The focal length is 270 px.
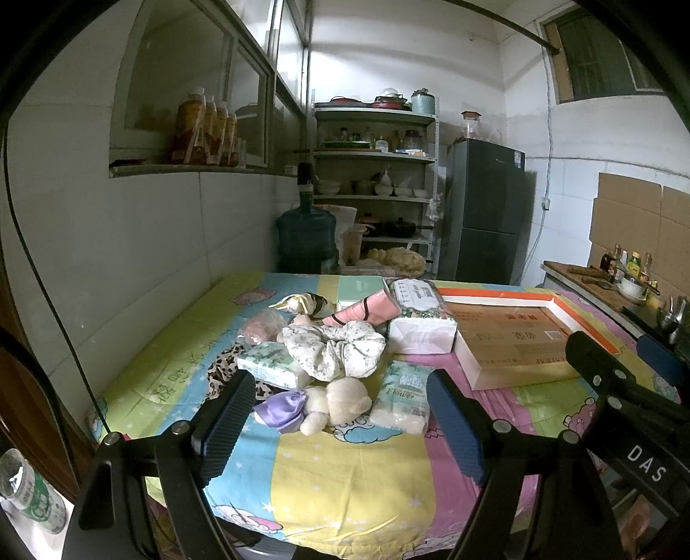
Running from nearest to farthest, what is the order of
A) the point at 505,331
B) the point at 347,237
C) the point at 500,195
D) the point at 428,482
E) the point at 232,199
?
the point at 428,482 < the point at 505,331 < the point at 232,199 < the point at 347,237 < the point at 500,195

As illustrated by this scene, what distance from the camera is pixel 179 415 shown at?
0.214 meters

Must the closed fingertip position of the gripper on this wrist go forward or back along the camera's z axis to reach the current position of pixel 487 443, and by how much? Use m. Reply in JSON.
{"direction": "back", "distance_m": 0.068}

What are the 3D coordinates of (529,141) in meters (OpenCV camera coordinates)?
(1.612, -1.373, 1.539)

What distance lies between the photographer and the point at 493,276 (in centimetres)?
196.6

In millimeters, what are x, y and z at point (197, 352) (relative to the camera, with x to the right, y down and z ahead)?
(-196, 70, 316)

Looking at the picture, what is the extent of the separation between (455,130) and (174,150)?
2.410 meters

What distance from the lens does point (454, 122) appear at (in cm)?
186.3

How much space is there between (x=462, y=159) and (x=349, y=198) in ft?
3.197

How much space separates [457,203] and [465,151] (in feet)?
1.400

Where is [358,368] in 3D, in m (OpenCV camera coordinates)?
(0.015, 0.064, 0.246)

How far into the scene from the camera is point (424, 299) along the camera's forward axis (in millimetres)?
340

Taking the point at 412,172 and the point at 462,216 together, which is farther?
the point at 412,172

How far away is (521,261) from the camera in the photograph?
194.6 cm

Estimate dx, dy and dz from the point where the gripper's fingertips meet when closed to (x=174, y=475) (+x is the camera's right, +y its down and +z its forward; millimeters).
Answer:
(-45, 12, -82)

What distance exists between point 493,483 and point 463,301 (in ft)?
1.403

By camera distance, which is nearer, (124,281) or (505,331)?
(124,281)

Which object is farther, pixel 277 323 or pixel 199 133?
pixel 199 133

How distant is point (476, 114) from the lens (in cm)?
162.7

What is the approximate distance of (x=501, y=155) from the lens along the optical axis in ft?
4.855

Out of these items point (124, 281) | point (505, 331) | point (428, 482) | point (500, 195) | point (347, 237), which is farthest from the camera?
point (500, 195)

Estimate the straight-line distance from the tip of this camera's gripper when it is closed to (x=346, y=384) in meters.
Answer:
0.101

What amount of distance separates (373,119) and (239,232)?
6.000 feet

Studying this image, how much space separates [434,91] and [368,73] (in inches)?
24.82

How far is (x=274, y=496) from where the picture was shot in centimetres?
15.1

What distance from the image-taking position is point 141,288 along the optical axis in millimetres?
298

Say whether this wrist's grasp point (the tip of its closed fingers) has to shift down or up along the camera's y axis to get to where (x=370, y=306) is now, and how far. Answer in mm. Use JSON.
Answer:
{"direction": "up", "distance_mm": 29}
